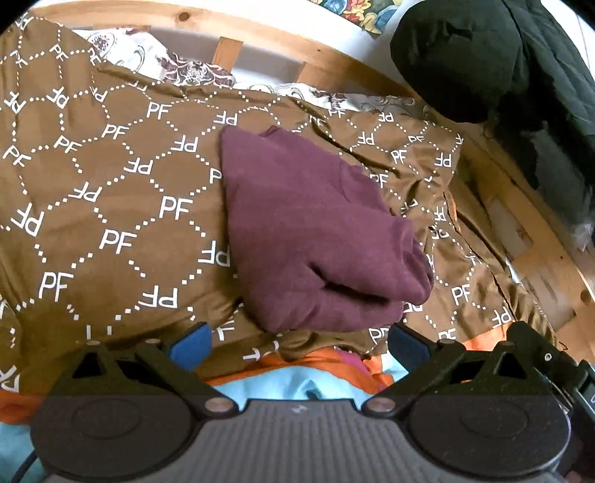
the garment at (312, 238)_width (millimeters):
168
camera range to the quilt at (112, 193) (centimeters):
23.1
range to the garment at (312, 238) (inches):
8.0
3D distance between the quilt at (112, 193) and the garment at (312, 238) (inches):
8.3
